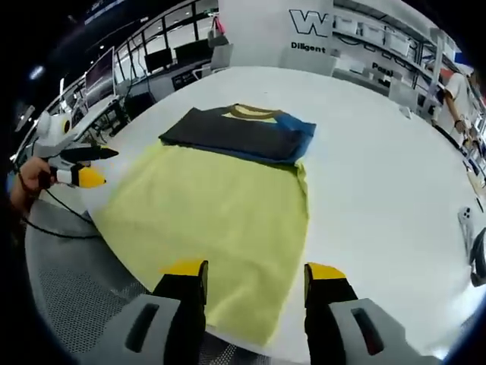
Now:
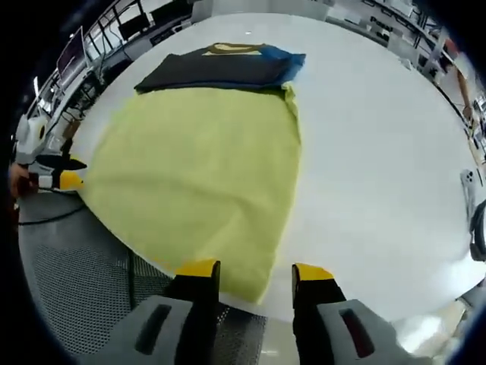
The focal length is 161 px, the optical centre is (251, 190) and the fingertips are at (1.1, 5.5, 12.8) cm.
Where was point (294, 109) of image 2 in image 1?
[304, 186]
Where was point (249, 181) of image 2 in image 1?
[262, 251]
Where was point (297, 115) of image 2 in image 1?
[306, 193]
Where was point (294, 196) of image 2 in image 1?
[300, 264]
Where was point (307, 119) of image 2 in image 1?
[315, 186]
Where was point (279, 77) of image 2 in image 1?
[292, 153]
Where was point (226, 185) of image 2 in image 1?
[242, 253]
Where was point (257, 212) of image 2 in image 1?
[268, 277]
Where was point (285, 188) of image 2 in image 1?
[292, 257]
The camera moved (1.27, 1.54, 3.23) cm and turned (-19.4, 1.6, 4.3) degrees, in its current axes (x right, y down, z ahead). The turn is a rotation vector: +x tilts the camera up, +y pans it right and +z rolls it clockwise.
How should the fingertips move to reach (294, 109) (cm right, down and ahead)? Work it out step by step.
In image 1: (304, 186)
Lens distortion: too large to triangulate
Estimated depth ≈ 16.8 cm
Right of the camera ≈ 5.0 cm
Down from the camera ≈ -9.6 cm
From the fingertips = (right, down, depth) − fingertips = (5.0, -9.6, 16.8) − (1.1, 5.5, 12.8) = (3.9, -15.1, 4.0) cm
Would the fingertips close on that exact spot? no
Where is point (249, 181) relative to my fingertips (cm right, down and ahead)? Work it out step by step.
In image 1: (262, 251)
Lens distortion: too large to triangulate
Estimated depth ≈ 15.1 cm
Right of the camera = (x − centre x) × depth / focal length = (249 − 251) × 15.1 / 161 = -0.2 cm
Down from the camera = (y − centre y) × depth / focal length = (181 − 190) × 15.1 / 161 = -0.8 cm
From the fingertips = (right, down, depth) − fingertips = (-0.2, -0.8, 15.1) − (1.1, 5.5, 12.8) = (-1.3, -6.3, 2.3) cm
Would the fingertips close on that exact spot? no
